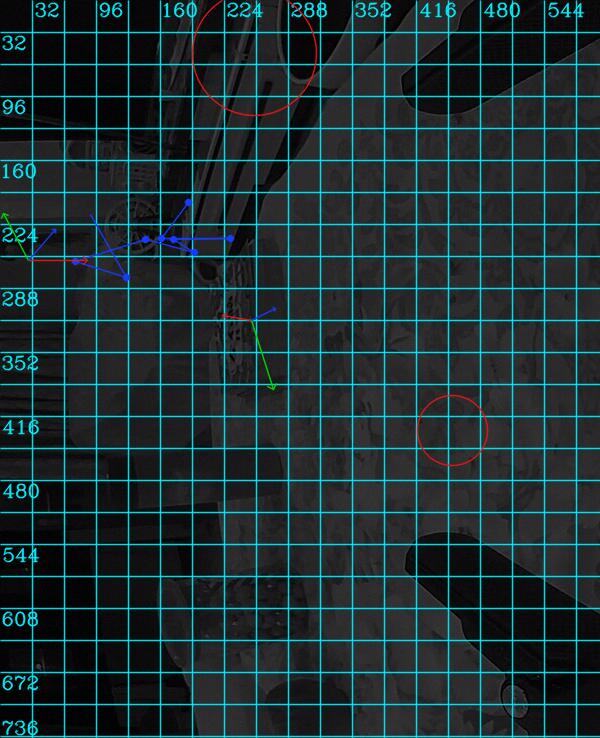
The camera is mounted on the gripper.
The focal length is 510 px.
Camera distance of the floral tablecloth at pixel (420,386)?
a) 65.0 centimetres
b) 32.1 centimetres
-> b)
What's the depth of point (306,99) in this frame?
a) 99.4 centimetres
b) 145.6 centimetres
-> b)
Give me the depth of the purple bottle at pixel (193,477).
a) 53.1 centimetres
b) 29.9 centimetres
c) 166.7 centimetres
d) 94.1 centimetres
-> a)
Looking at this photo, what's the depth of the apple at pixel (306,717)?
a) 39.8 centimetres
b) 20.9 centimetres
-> a)
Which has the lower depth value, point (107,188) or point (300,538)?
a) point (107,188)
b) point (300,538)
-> b)
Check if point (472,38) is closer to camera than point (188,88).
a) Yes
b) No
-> a)
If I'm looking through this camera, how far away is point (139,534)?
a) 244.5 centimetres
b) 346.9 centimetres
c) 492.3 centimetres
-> b)
